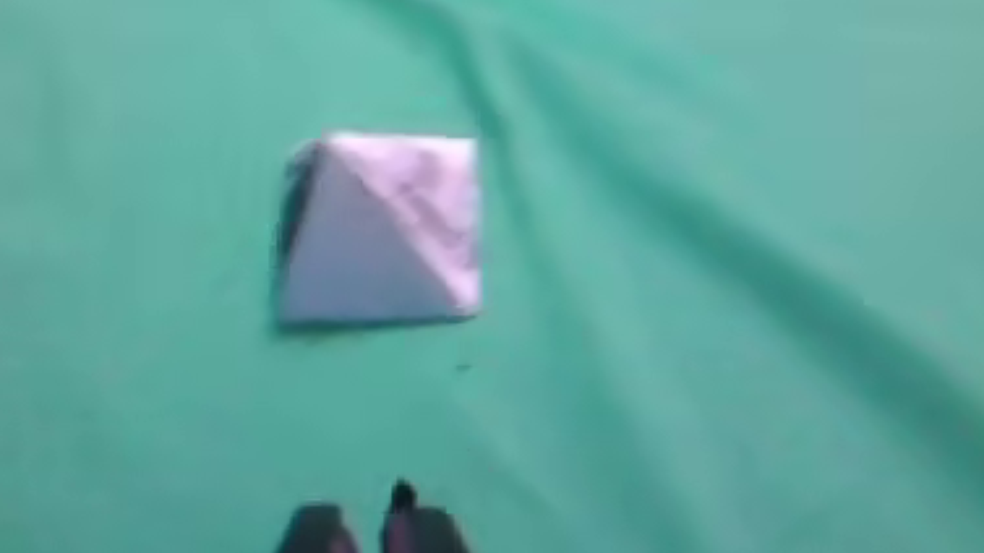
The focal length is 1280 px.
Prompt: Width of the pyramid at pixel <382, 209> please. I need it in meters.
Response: 0.056 meters, roughly.

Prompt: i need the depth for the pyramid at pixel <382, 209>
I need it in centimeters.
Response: Looks like 35.4 centimeters.

